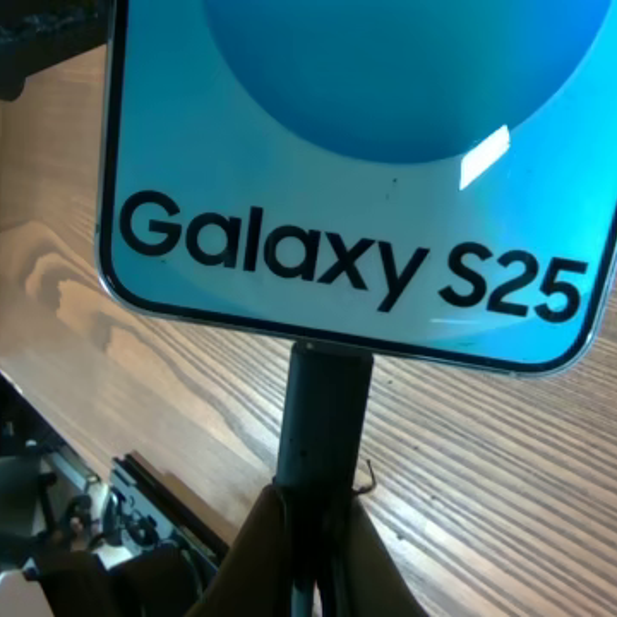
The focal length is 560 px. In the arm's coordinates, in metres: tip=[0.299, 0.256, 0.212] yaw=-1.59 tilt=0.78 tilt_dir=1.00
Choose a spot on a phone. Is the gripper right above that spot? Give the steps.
Phone: pixel (376, 151)
Where the gripper would land: (614, 365)
Error right in the picture ≈ 0.020 m, ignoring height (the point only appears left of the landing spot because of the viewpoint)
Error up in the picture ≈ 0.056 m
Picture right, in the arm's axes = (cos(yaw), sin(yaw)) = (cos(-1.59), sin(-1.59)) = (-0.019, -1.000)
Picture up, in the arm's axes = (-sin(yaw), cos(yaw)) = (1.000, -0.019)
Move = error right · picture right + error up · picture up = 0.020 · (-0.019, -1.000) + 0.056 · (1.000, -0.019) = (0.056, -0.021) m
Goal = tip + move = (0.299, 0.256) + (0.056, -0.021) = (0.355, 0.235) m
Distance to move = √(0.056² + (-0.021)²) = 0.060 m
Lined up (within 0.02 m)? 0.060 ≥ 0.02, so no
